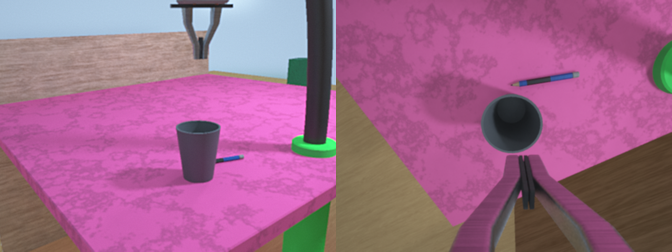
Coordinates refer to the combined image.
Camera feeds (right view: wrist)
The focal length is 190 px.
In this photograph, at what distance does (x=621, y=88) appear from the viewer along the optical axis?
1.006 feet

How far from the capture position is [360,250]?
133.8cm

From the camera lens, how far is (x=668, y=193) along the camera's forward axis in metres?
0.564

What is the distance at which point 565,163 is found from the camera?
0.351m

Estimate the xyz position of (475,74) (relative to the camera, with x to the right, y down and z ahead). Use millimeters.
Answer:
(-48, -85, 307)

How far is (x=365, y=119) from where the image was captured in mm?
1036

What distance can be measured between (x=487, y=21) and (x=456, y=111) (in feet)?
0.495

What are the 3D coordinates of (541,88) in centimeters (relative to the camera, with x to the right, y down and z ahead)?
(6.3, -6.3, 31.1)

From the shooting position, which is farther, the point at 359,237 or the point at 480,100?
the point at 359,237

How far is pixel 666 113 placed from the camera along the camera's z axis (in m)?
0.317

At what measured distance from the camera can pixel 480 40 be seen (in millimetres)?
292

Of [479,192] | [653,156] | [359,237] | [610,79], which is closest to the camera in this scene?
[610,79]

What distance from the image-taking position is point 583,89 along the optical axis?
0.309 metres

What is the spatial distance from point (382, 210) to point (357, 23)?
1310mm

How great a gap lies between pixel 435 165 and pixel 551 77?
0.268 meters

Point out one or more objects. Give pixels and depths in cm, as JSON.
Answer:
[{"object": "pencil", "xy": [547, 79], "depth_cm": 29.7}, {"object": "cup", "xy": [511, 123], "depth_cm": 32.4}]

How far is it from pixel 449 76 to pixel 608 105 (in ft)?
0.890

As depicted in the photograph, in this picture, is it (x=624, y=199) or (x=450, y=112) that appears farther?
(x=624, y=199)
